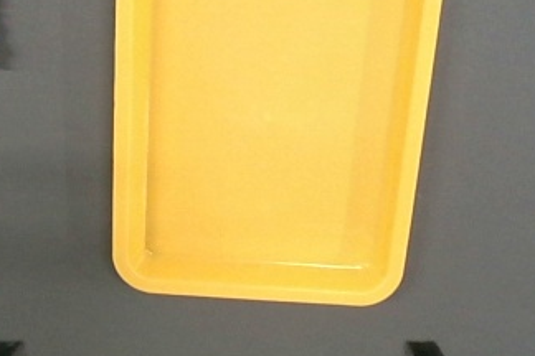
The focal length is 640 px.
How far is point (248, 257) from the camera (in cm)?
60.9
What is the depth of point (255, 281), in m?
0.60
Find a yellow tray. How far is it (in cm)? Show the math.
Position in the image: (274, 131)
Edge pixels: (114, 98), (425, 123)
Size in pixels = sqrt((425 - 114)^2 + (123 - 98)^2) = 312 px
True size: about 26.8 cm
Distance from the camera = focal length * true size / size in pixels = 640 * 26.8 / 312 = 55.0 cm
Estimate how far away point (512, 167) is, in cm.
58.5
